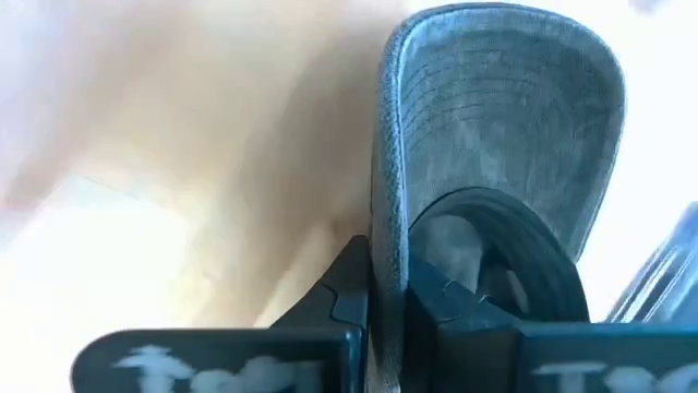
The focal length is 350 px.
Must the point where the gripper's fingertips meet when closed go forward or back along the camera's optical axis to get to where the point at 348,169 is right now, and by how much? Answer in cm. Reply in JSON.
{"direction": "forward", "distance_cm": 4.4}

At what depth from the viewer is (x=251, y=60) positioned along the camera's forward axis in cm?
11.9

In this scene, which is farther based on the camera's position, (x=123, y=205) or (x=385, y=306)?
(x=123, y=205)

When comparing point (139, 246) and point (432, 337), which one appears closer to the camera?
point (432, 337)

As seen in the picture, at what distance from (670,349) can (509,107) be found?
119 millimetres

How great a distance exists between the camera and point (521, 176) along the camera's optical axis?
152 mm

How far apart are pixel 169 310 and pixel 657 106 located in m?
0.348

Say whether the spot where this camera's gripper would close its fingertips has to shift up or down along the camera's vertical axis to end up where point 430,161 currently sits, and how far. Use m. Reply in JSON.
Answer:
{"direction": "up", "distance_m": 0.033}

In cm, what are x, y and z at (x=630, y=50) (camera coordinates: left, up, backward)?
(-17.9, 9.3, -22.2)

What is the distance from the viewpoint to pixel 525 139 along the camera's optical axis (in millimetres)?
145

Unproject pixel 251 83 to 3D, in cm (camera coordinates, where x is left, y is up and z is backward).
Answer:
(3.3, 3.9, -12.1)

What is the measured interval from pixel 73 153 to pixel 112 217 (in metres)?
0.023

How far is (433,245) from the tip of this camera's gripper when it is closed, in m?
0.051

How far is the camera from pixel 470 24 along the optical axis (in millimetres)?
113

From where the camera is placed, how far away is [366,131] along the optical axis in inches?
5.93

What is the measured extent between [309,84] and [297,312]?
0.093 meters

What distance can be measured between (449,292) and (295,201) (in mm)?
89

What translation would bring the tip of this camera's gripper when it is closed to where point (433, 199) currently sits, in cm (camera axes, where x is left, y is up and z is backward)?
(-2.5, 1.8, -3.9)

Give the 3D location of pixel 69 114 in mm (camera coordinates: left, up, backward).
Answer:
(80, 24, -101)

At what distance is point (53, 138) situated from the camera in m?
0.101

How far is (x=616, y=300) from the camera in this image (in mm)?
381

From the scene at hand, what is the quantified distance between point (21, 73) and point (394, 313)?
0.114 meters

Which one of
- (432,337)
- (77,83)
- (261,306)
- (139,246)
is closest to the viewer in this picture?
(432,337)

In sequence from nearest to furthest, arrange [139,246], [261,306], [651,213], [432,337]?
[432,337] < [139,246] < [261,306] < [651,213]

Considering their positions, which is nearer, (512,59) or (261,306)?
(512,59)

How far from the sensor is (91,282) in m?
0.120

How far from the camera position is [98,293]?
4.84 inches
